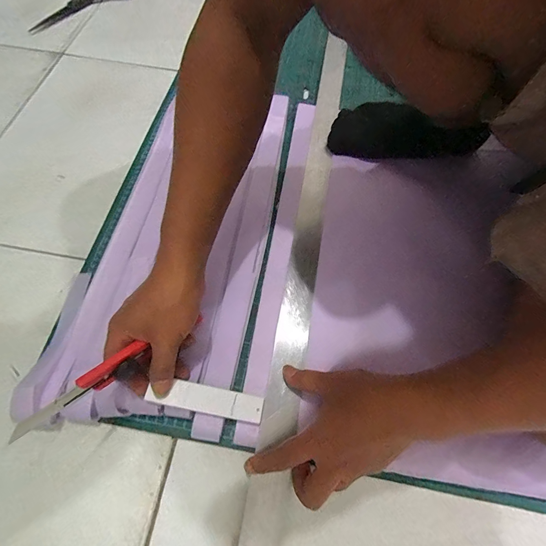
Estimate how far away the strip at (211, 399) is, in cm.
31.8
